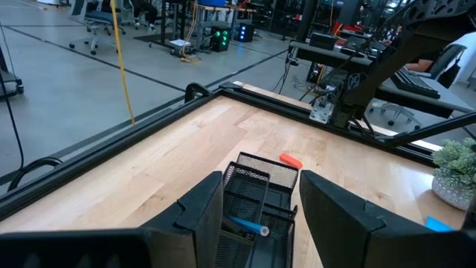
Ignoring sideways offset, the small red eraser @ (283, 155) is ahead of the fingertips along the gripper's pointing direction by fifteen inches.
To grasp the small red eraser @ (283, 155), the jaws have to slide right.
